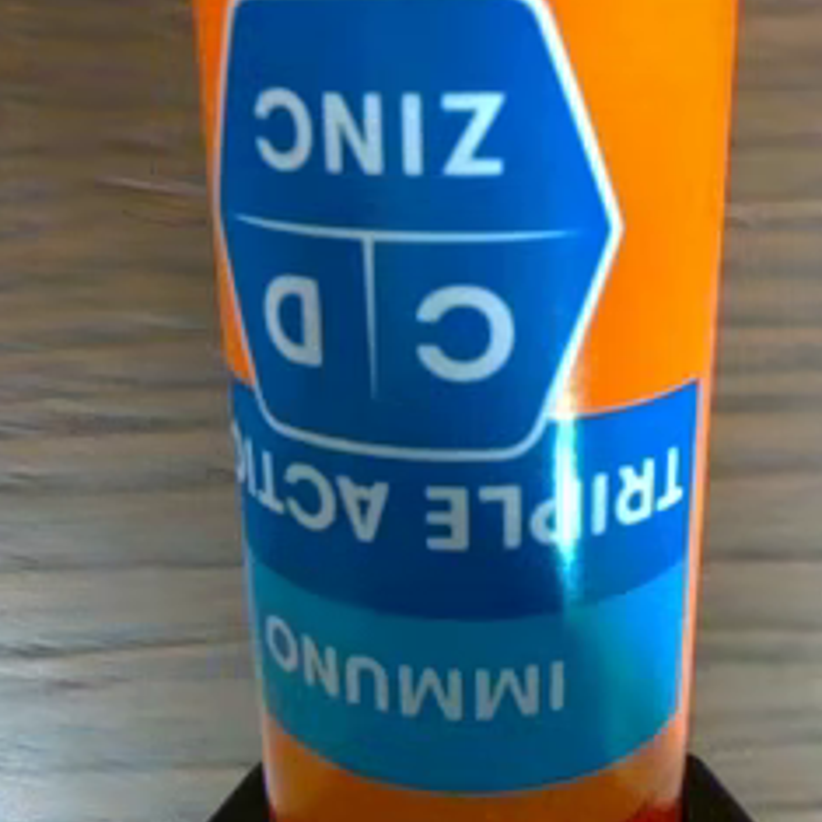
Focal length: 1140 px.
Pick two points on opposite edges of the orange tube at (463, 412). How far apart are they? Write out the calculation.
True size ~ 2.7 cm
Edge pixels: (236, 412), (704, 412)
Size in pixels = 704 - 236 = 468 px
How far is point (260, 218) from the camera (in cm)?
6.0
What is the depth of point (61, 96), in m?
0.078
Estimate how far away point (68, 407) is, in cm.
8.6
